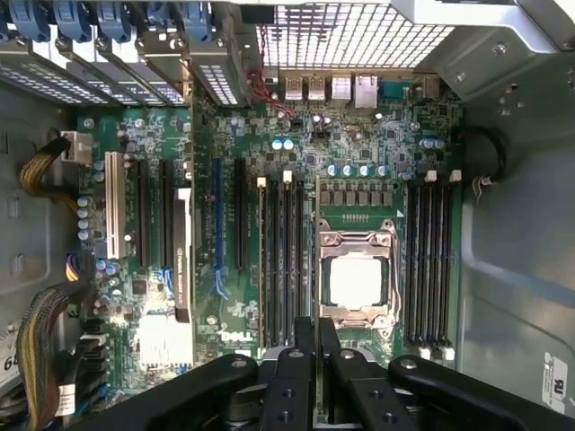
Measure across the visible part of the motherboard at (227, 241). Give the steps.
Actual size ≈ 30.9 cm
Endpoints: (90, 252), (458, 224)
Apparent size = √((458 - 90)² + (252 - 224)²) = 369 px
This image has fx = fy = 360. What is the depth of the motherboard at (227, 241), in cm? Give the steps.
Depth = focal length · actual size / apparent size = 360 · 30.9 / 369 = 30.1 cm
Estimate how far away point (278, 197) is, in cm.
29.0
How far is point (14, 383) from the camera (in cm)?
23.8
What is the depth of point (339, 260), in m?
0.29
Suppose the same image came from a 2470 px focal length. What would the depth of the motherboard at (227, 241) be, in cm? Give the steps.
Depth = focal length · actual size / apparent size = 2470 · 30.9 / 369 = 206.8 cm
